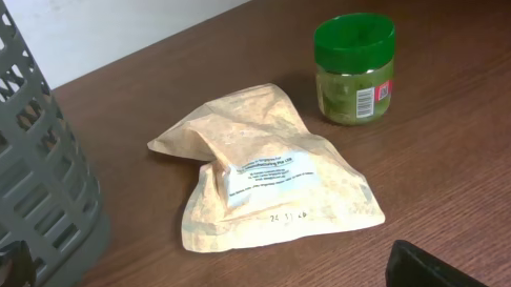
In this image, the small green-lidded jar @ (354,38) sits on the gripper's right.
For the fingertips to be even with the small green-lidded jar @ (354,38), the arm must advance 23.6 cm.
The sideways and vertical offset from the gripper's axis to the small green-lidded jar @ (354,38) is 12.4 cm right and 2.3 cm up.
